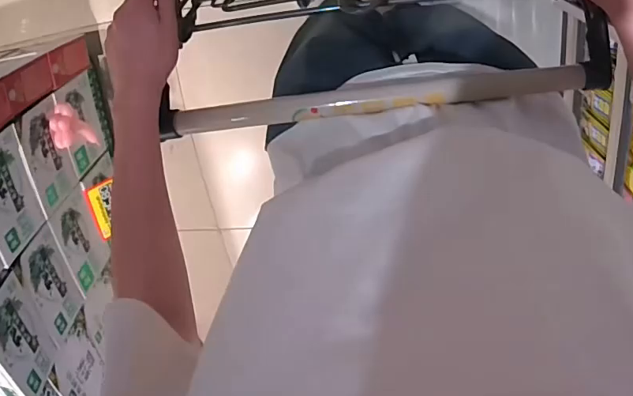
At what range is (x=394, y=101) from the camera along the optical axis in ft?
1.58

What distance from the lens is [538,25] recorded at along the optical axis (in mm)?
1498

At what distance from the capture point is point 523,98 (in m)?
0.48

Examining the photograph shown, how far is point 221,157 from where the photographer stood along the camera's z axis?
1573 millimetres

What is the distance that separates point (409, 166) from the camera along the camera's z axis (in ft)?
1.17

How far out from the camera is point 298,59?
67.6cm

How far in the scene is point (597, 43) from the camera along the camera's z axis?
428 mm
